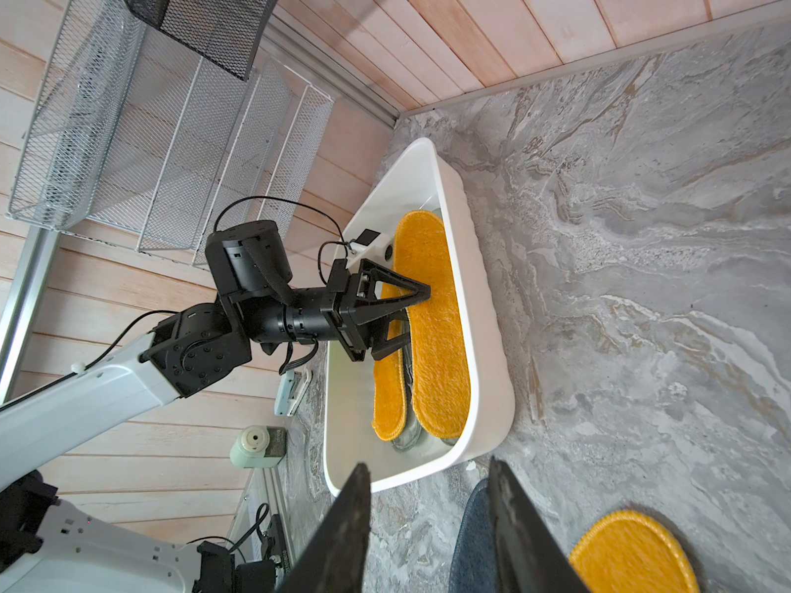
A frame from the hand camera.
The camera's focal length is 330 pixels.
Operator: Seen from the wrist camera, is moving the white storage box located at column 420, row 184 toward the yellow insole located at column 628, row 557 a move to the right or to the left? Answer in JSON.
Robot: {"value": "right"}
Operator: Which way, up or down in the image, would the yellow insole have to slide to end up at the white storage box located at column 420, row 184? Answer in JSON.
Robot: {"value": "up"}
Operator: To reach where the yellow insole sits, must the white storage box located at column 420, row 184 move closer to the camera or farther from the camera? Answer in JSON.
Robot: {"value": "closer"}
